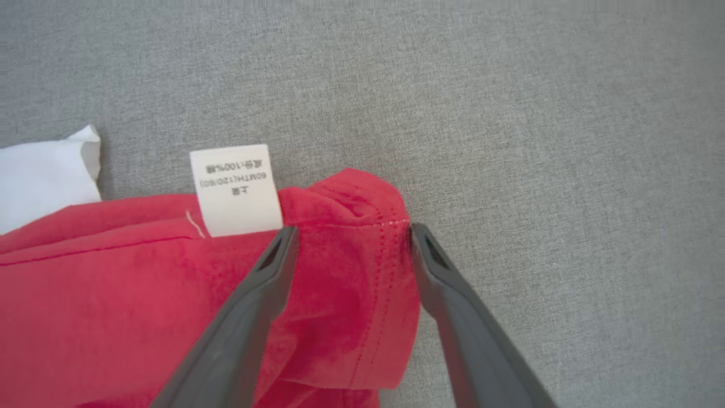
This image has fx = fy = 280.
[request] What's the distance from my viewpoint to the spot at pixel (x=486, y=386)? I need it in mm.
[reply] 57 mm
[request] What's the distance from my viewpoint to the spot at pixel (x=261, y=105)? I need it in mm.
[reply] 144 mm
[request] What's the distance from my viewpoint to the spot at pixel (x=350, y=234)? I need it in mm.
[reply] 111 mm
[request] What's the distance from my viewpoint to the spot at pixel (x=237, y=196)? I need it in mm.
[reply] 99 mm
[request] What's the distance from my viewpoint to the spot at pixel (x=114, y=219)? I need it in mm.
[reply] 131 mm
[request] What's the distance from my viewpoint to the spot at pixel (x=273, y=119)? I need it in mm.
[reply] 143 mm
